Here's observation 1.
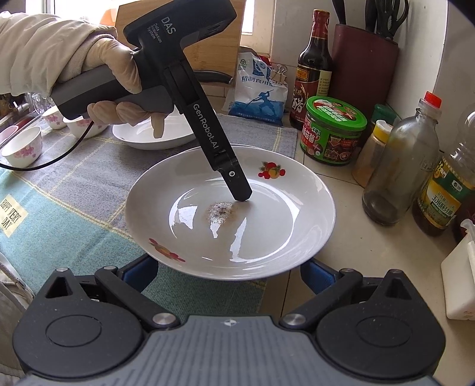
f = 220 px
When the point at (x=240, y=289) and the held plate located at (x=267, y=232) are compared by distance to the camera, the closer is the held plate located at (x=267, y=232).
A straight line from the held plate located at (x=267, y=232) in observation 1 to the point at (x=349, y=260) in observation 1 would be 0.12 metres long.
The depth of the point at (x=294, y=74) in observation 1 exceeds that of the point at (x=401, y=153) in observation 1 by 0.26 metres.
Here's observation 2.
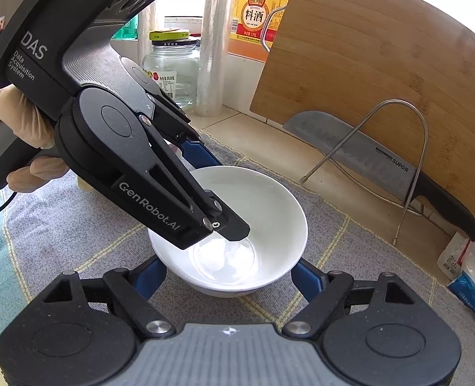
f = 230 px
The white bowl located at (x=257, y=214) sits 0.19 metres from the camera.
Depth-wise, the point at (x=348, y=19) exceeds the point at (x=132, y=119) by 0.11 metres.
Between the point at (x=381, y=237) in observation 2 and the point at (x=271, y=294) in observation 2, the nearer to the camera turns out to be the point at (x=271, y=294) in observation 2.
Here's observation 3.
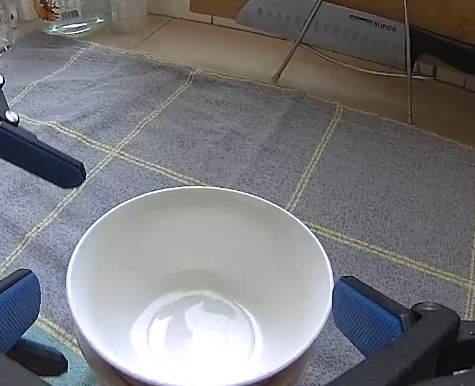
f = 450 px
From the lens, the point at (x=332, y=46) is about 0.44 metres away.
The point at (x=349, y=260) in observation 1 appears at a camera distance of 0.21 metres.
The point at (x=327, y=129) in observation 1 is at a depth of 0.29 metres.
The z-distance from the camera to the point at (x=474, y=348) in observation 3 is 0.08 metres.
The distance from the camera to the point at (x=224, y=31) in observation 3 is 0.56 metres.
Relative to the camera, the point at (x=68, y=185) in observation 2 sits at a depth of 0.24 metres.
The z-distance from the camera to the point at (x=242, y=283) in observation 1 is 0.19 metres.
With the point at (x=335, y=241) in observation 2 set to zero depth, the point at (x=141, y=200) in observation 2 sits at -0.15 metres.
